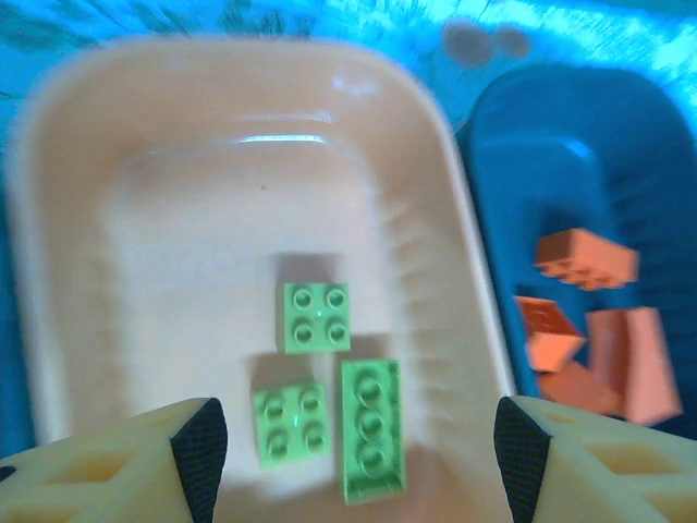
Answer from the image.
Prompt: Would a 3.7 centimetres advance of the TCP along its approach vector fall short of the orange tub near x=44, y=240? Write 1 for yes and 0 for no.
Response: 1

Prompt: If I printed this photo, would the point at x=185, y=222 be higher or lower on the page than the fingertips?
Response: higher

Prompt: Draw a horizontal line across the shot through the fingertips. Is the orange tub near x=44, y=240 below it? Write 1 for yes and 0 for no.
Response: 0

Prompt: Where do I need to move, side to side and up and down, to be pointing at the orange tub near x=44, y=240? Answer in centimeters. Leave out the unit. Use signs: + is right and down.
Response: (-10.0, -2.0)

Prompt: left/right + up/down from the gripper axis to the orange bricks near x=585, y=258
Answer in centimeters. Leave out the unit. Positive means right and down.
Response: (13.4, 3.4)

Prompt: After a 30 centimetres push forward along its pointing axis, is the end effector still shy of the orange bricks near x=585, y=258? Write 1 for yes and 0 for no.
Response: 0

